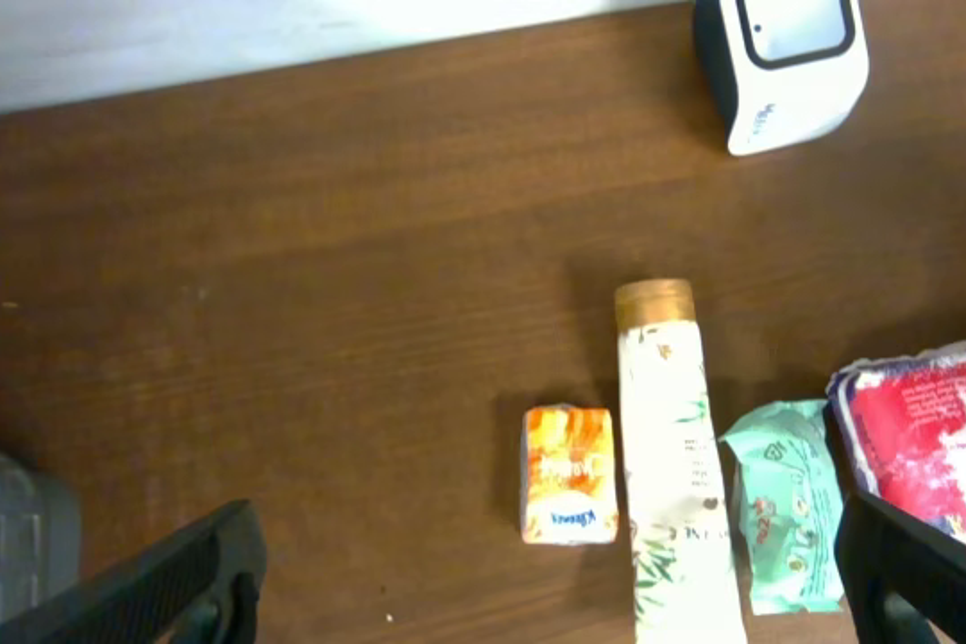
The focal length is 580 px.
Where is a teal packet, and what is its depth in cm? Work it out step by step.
Position in the image: (786, 494)
Edge pixels: (771, 403), (803, 608)
Span in pixels = √((803 − 771)² + (608 − 403)²) = 207 px
Actual span ≈ 10.9 cm
Depth = focal length × actual span ÷ span in pixels = 580 × 10.9 ÷ 207 = 30.5 cm
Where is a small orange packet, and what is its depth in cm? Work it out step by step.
Position in the image: (571, 512)
Edge pixels: (569, 406), (569, 544)
Span in pixels = 544 − 406 = 138 px
Actual span ≈ 7.8 cm
Depth = focal length × actual span ÷ span in pixels = 580 × 7.8 ÷ 138 = 32.8 cm
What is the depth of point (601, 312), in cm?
38.9
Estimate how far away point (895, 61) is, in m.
0.44
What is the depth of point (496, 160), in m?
0.42
